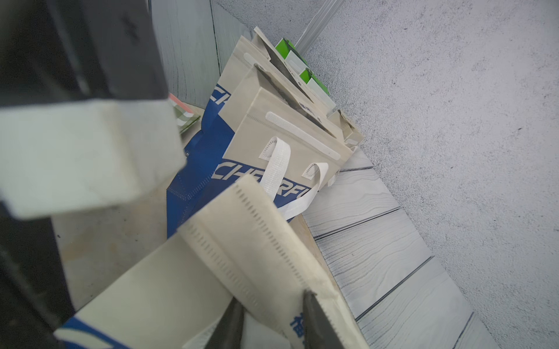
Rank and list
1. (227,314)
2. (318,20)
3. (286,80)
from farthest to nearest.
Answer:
1. (318,20)
2. (286,80)
3. (227,314)

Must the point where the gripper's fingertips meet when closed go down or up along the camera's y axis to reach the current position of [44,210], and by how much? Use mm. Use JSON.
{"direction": "up", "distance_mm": 46}

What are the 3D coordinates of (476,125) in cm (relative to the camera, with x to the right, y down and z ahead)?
(41.6, -11.7, 40.5)

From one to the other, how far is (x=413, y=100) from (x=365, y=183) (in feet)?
0.704

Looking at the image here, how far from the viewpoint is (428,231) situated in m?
0.452

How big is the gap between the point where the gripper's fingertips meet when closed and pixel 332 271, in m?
0.515

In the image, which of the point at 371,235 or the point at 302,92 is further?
the point at 371,235

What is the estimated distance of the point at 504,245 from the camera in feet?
1.261

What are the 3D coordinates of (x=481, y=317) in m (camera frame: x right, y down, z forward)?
(0.422, 0.251, 0.399)

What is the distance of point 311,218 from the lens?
597mm

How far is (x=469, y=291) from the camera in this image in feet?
1.347

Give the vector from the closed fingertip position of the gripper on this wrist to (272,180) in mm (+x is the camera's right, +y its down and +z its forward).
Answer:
(-5, -56, 145)

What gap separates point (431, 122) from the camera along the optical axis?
1.474 feet

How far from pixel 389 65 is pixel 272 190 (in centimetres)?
48.5

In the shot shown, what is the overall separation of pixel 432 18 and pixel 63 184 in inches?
26.35

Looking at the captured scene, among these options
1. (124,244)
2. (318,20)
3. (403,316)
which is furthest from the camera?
(318,20)

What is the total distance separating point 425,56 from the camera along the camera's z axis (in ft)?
1.485

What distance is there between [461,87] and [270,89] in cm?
46.8

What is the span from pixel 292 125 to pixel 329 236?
1.356ft

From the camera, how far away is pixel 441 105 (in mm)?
439

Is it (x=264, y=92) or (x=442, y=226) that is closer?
(x=264, y=92)

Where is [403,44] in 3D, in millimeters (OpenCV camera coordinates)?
(313, -323, 478)

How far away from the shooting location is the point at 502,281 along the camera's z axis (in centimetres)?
38.5

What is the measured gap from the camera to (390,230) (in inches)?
19.11

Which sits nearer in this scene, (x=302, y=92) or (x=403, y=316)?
(x=302, y=92)

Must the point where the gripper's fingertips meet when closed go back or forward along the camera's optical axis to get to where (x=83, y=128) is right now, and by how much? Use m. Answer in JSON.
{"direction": "back", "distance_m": 0.060}

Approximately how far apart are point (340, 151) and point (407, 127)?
29.8 cm
